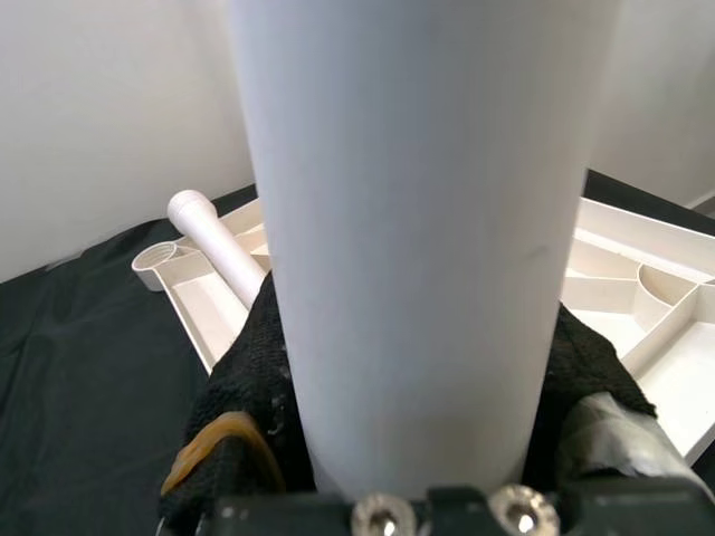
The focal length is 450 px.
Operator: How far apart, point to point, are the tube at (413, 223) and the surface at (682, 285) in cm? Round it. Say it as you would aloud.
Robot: thirty-two centimetres
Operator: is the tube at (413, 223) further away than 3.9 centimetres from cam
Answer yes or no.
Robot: yes
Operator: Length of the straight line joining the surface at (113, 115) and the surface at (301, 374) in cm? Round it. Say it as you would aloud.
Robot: sixty-two centimetres
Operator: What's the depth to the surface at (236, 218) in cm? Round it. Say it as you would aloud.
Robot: fifty-three centimetres
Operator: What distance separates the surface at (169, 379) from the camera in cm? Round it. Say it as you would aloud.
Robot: thirty-nine centimetres
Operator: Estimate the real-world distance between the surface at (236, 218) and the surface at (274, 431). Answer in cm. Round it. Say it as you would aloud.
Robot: forty-nine centimetres
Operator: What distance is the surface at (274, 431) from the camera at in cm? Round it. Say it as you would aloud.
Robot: six centimetres
